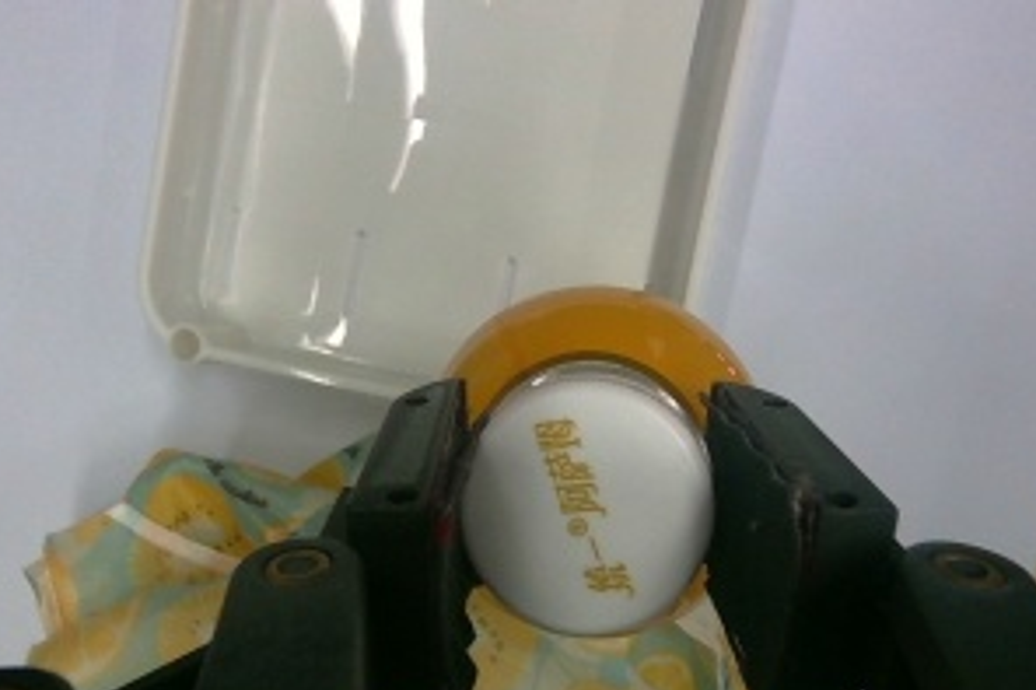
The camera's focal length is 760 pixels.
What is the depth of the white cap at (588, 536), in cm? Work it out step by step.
True span ≈ 3.4 cm
Opposite edges: (588, 366), (588, 632)
Span in pixels = 632 - 366 = 266 px
Depth = focal length × true span / span in pixels = 760 × 3.4 / 266 = 9.7 cm
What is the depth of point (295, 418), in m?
0.327
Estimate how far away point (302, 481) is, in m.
0.299
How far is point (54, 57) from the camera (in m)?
0.323
